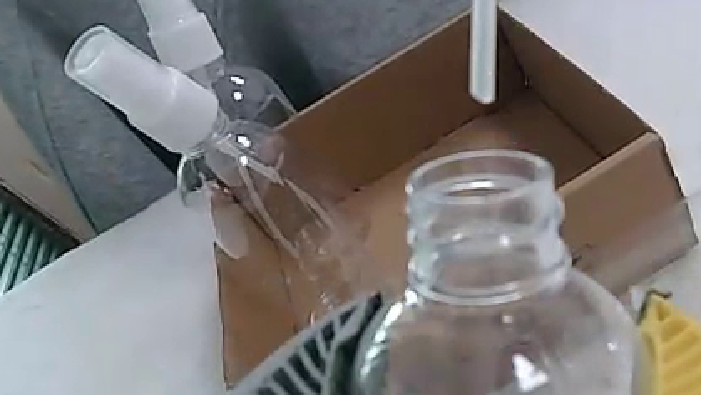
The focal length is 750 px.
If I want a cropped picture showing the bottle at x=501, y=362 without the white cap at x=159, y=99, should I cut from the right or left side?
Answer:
left
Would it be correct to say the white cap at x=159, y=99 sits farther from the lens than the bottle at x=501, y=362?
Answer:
yes
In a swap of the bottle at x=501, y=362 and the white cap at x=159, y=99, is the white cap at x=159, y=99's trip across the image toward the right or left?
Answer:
right
